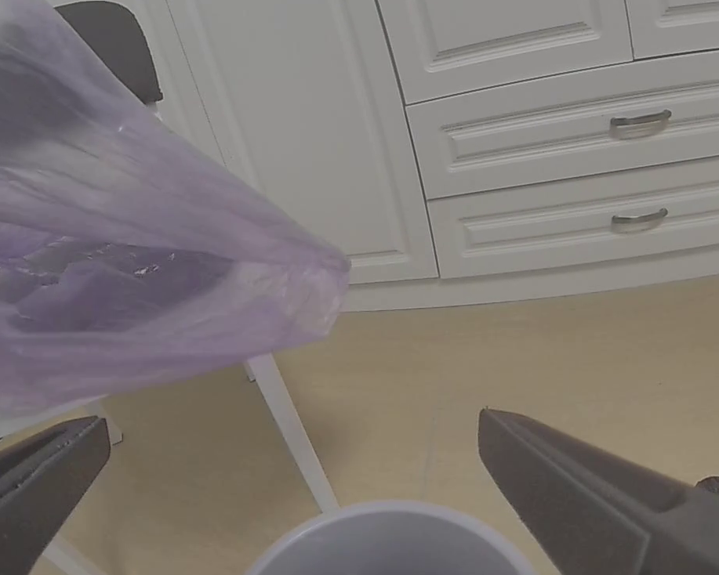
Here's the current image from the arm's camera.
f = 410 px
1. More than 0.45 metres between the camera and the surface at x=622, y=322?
yes
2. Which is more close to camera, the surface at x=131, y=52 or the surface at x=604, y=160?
the surface at x=131, y=52
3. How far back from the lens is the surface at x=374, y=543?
0.331 metres
